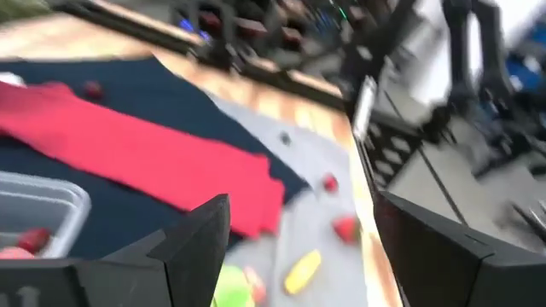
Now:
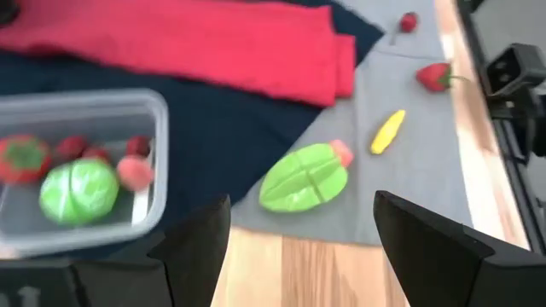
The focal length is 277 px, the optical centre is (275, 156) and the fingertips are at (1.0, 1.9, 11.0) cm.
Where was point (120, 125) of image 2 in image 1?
[25, 212]
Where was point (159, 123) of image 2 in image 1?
[71, 217]
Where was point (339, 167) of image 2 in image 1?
[249, 301]
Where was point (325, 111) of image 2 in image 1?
[248, 243]
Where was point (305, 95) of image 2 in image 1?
[231, 224]
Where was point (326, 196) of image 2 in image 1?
out of view
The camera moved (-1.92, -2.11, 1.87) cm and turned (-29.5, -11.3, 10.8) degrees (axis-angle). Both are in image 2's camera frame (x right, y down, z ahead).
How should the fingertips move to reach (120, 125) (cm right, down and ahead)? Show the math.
In image 1: (25, 212)
Lens distortion: small, but the parallax is too slight for a reliable depth
Depth by eye ≈ 25.7 cm
Right of the camera = (x - centre x) × depth / focal length = (120 - 275) × 25.7 / 277 = -14.4 cm
Down from the camera = (y - centre y) × depth / focal length = (125 - 156) × 25.7 / 277 = -2.9 cm
From the fingertips = (right, down, depth) - fingertips = (-14.4, -2.9, 25.7) - (1.0, 1.9, 11.0) = (-15.4, -4.8, 14.7) cm
Between the fingers? no
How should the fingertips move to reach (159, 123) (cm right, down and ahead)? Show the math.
In image 1: (71, 217)
Lens distortion: small
With the camera's turn undone = (71, 217) rotated by (29.5, 11.3, -10.8) degrees = (147, 102)
Parallax in y = 102 - 123 = -21 px
Pixels from centre = 102 - 156 = -54 px
Depth = (focal length × move down - pixels from centre × move ahead) / parallax = (277 × (-2.11) - (-54) × 1.87) / (-21) = (-584.47 - (-100.98)) / (-21) = -483.49 / (-21) = 23.0 cm
Right of the camera ≈ -9.8 cm
Down from the camera ≈ -2.8 cm
From the fingertips = (right, down, depth) - fingertips = (-9.8, -2.8, 23.0) - (1.0, 1.9, 11.0) = (-10.8, -4.7, 12.0) cm
Between the fingers? no
